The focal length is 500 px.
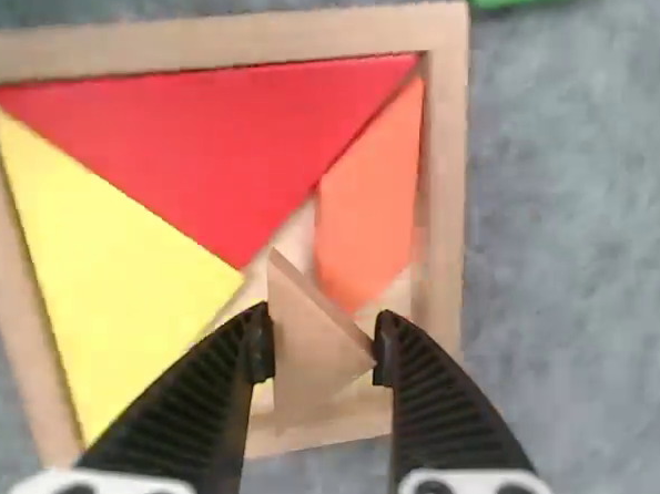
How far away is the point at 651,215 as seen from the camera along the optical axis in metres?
0.177

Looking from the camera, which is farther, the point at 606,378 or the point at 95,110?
the point at 606,378

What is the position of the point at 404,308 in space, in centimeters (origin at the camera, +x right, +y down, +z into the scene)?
(2.4, 2.0, 16.4)

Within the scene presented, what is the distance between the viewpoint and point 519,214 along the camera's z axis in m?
0.165

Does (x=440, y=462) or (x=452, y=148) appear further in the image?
(x=452, y=148)

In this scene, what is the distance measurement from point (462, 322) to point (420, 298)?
0.024 m

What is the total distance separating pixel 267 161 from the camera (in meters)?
0.131

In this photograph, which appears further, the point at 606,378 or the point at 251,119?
the point at 606,378

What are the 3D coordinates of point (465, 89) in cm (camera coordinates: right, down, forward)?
(3.6, -4.2, 13.6)

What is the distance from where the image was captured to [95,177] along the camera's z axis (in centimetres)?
12.2

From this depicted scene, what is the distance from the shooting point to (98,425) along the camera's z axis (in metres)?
0.147

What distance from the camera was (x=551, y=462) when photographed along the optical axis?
0.682 feet

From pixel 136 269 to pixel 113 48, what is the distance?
55 mm

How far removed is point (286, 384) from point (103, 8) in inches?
3.94

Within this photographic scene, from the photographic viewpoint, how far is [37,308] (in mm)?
128

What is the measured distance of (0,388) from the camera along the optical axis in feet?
0.464

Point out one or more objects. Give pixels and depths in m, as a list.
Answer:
- yellow triangle (112,290): 0.133 m
- pale wooden triangle (308,357): 0.121 m

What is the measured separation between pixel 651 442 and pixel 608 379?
4.7 cm
